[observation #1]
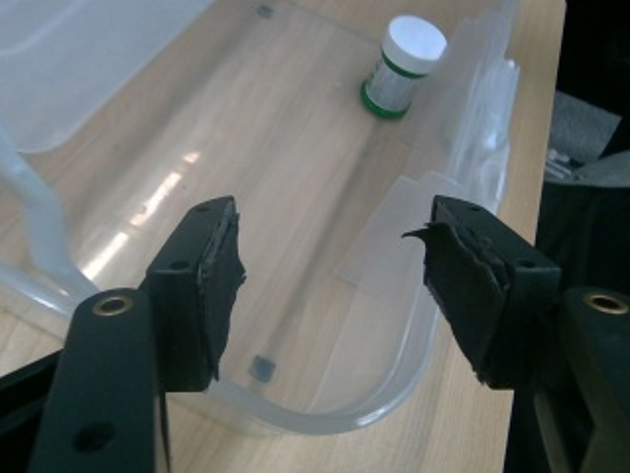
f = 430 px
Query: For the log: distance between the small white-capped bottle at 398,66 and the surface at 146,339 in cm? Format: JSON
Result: {"estimate_cm": 25.5}
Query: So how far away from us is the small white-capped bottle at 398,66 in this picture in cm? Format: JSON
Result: {"estimate_cm": 27.2}
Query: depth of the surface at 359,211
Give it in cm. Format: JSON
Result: {"estimate_cm": 26.5}
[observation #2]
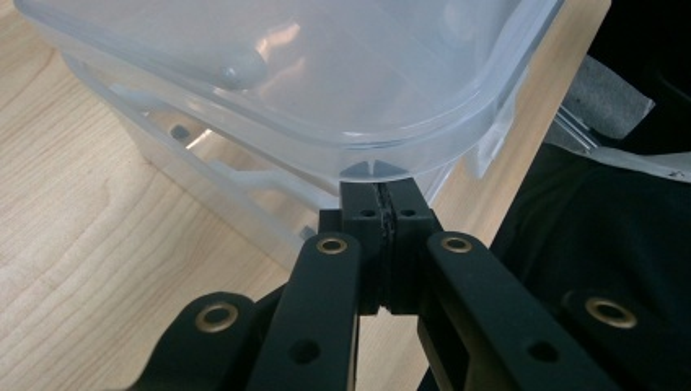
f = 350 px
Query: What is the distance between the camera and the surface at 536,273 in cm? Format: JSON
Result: {"estimate_cm": 30.6}
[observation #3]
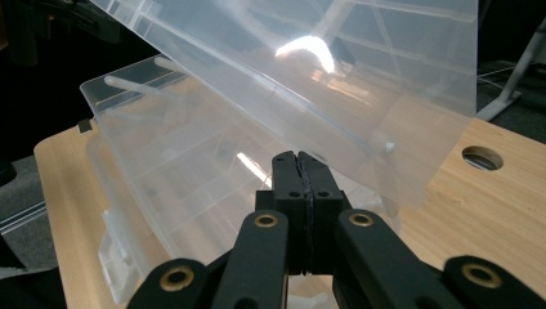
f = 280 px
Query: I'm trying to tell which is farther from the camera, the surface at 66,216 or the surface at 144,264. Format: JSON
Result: {"estimate": "surface at 66,216"}
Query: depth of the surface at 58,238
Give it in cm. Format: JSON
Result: {"estimate_cm": 35.9}
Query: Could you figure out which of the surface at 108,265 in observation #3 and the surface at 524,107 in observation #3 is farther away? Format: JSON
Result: {"estimate": "surface at 524,107 in observation #3"}
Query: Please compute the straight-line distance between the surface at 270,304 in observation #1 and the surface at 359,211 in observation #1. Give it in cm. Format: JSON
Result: {"estimate_cm": 8.3}
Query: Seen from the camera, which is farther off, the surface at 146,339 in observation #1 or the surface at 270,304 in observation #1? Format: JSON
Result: {"estimate": "surface at 270,304 in observation #1"}
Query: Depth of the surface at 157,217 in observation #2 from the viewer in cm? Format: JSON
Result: {"estimate_cm": 23.6}
